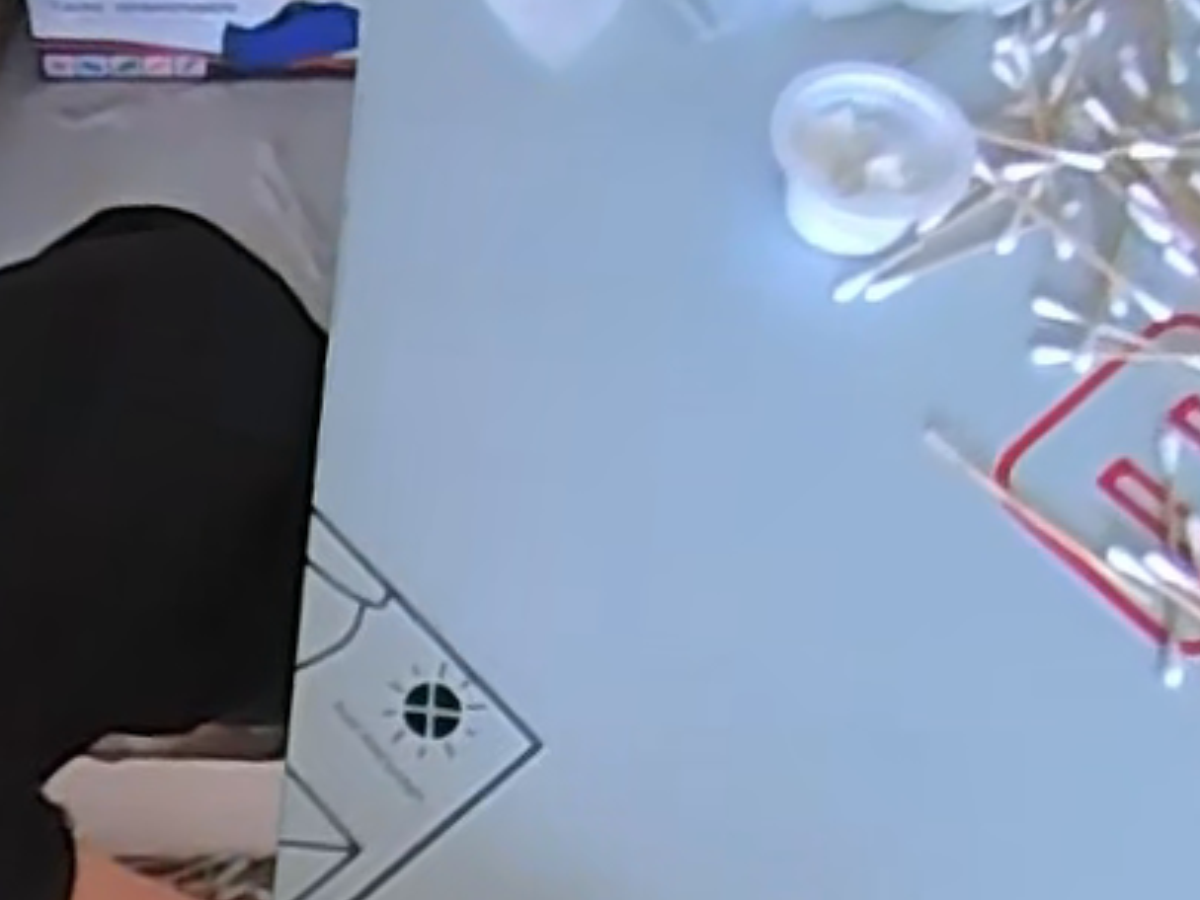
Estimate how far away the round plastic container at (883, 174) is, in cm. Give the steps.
Edges: (770, 153), (975, 153)
Physical size ≈ 5.7 cm
Apparent size = 975 − 770 = 205 px
Focal length ≈ 1750 px
Depth = focal length × physical size / apparent size = 1750 × 5.7 / 205 = 48.7 cm
